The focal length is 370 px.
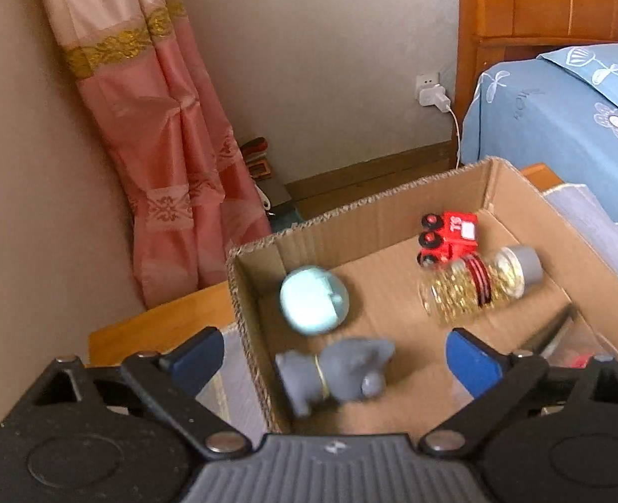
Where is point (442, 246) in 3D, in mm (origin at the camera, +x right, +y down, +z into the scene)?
(107, -4, 288)

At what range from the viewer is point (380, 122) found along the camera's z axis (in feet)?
3.664

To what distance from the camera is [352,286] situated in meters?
0.311

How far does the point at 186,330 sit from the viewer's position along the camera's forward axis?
1.050ft

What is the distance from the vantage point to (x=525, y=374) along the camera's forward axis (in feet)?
0.255

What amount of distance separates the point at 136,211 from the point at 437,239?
0.610 meters

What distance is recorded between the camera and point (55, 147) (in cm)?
45.2

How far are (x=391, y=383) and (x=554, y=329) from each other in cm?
12.1

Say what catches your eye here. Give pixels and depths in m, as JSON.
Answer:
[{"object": "red toy truck", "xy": [450, 235], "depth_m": 0.290}, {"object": "pink curtain", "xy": [160, 133], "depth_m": 0.610}, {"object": "charger", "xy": [432, 98], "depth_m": 1.039}, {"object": "silver lid", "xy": [528, 265], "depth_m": 0.244}, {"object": "pale green ball", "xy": [313, 301], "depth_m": 0.276}]

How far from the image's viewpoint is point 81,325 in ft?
1.367

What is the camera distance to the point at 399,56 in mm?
960

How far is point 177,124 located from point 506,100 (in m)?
0.743

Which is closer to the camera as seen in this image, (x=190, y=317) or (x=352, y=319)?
(x=352, y=319)

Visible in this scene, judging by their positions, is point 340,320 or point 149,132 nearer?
point 340,320

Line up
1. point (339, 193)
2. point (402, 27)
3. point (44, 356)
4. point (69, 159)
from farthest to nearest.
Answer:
1. point (339, 193)
2. point (402, 27)
3. point (69, 159)
4. point (44, 356)

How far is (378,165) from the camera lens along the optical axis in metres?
1.221

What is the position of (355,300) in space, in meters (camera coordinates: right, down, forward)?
(0.037, 0.040, 0.301)

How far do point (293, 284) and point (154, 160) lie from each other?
0.486 meters
